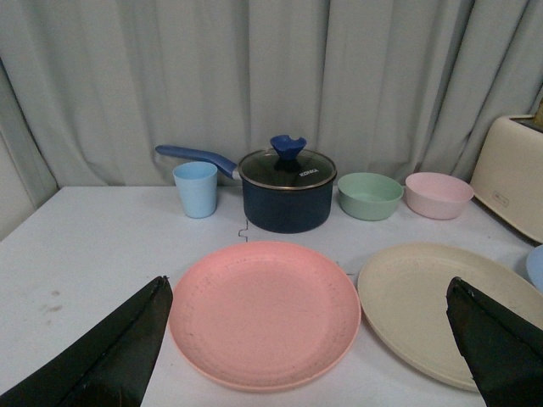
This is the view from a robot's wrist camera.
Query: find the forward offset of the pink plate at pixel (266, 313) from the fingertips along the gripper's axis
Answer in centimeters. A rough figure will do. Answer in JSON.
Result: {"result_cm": 22}
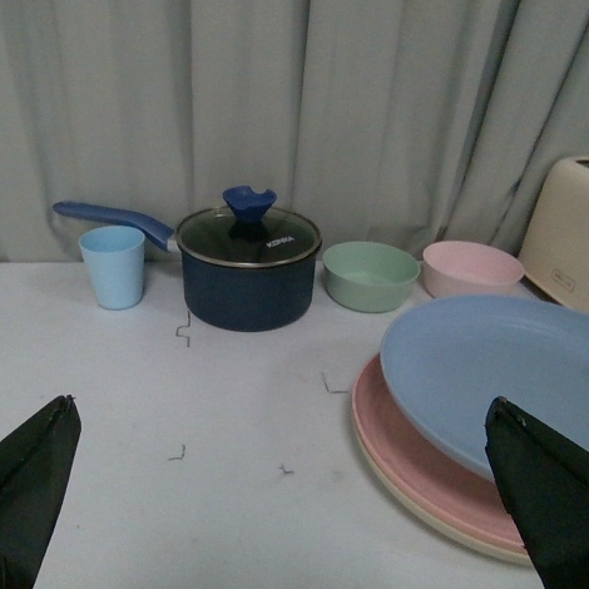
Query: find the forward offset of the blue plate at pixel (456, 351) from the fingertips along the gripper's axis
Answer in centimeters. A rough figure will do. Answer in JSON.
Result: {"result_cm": 29}
